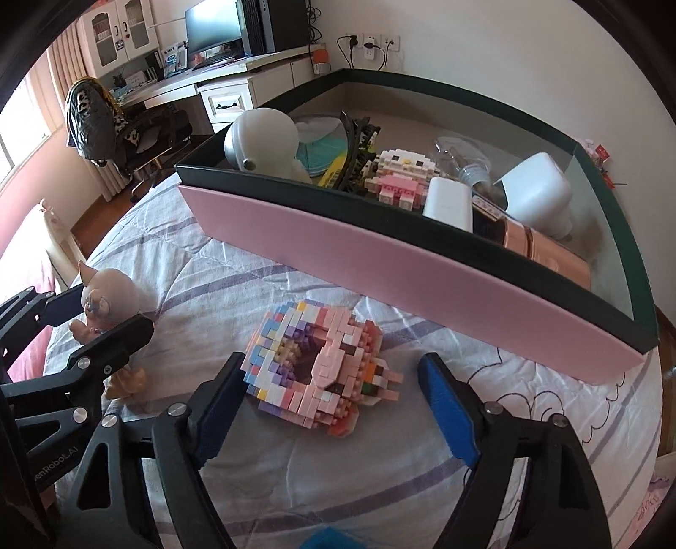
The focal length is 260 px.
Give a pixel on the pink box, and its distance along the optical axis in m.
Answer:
[380,275], 0.111 m

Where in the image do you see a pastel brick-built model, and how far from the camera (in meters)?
(320,367), 0.092 meters

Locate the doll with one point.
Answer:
(105, 291)

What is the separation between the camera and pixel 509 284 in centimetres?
7.8

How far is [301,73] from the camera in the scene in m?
0.84

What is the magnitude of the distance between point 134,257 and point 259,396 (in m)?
0.15

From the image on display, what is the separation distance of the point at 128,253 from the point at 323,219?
0.553ft

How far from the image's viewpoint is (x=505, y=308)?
0.09 m

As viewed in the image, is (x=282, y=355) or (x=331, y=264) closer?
(x=282, y=355)

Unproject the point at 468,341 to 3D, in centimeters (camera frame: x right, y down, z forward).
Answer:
(6.7, 2.6, 11.5)

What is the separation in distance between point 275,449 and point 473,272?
0.346 feet

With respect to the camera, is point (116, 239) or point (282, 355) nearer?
point (282, 355)

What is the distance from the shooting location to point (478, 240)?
0.07 metres

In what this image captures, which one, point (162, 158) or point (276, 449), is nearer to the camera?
point (276, 449)

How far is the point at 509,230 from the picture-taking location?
0.09m

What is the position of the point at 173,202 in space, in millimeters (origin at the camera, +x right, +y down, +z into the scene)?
(-137, -74, 183)

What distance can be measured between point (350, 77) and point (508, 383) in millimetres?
315

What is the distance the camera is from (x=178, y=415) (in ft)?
0.21

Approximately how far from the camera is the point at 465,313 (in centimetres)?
10.4

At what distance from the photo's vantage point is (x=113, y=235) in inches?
6.89
